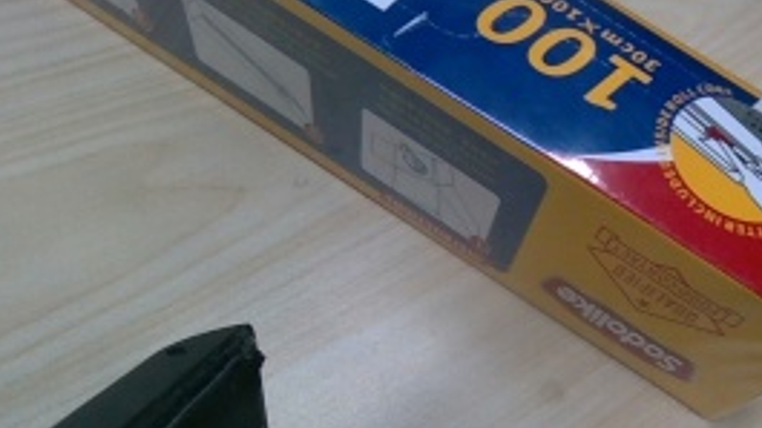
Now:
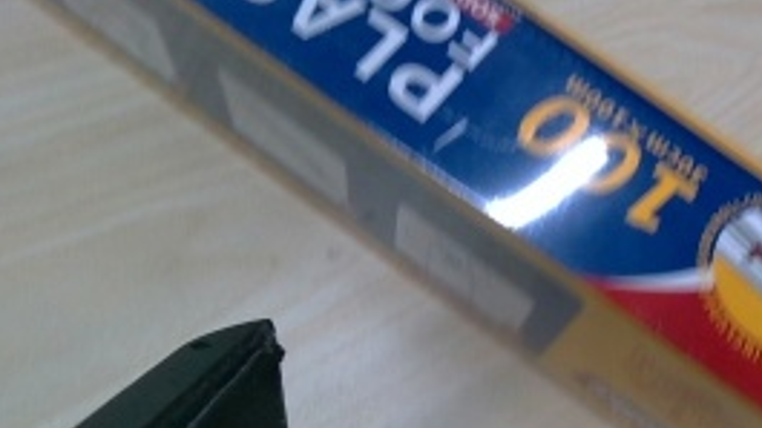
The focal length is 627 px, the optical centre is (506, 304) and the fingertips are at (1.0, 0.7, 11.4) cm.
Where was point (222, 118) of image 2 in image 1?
[186, 57]
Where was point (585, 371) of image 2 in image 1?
[553, 276]
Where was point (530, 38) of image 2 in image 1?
out of view
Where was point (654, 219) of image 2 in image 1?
[611, 103]
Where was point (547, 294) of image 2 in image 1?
[512, 184]
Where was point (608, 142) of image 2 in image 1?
[564, 34]
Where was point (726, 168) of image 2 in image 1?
[679, 60]
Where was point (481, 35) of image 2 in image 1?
out of view
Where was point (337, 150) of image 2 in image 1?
[300, 61]
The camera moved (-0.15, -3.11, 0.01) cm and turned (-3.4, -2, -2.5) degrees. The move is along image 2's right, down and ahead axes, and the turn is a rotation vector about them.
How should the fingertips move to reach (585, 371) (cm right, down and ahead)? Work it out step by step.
In image 1: (553, 276)
Lens distortion: small
With the camera's turn undone = (553, 276) rotated by (3.4, 2, 2.5) degrees = (577, 241)
Shift in y = 241 − 371 = -130 px
Pixels from centre = 241 − 304 = -63 px
Depth = (focal length × move down − pixels from centre × move ahead) / shift = (627 × (-3.11) − (-63) × 0.01) / (-130) = (-1949.97 − (-0.63)) / (-130) = -1949.34 / (-130) = 15.0 cm
Right of the camera = (x − centre x) × depth / focal length = (585 − 506) × 15.0 / 627 = 1.9 cm
Down from the camera = (y − centre y) × depth / focal length = (371 − 304) × 15.0 / 627 = 1.6 cm
Offset = (right, down, depth) − fingertips = (1.9, 1.6, 15.0) − (1.0, 0.7, 11.4) = (0.9, 0.9, 3.6) cm
Between the fingers? no
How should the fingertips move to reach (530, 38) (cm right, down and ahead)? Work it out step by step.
In image 1: out of view, so can't triangulate
Estimated depth ≈ 13.0 cm
Right of the camera = (x − centre x) × depth / focal length = (530 − 506) × 13.0 / 627 = 0.5 cm
Down from the camera = (y − centre y) × depth / focal length = (38 − 304) × 13.0 / 627 = -5.5 cm
Offset = (right, down, depth) − fingertips = (0.5, -5.5, 13.0) − (1.0, 0.7, 11.4) = (-0.5, -6.2, 1.6) cm
Between the fingers? no
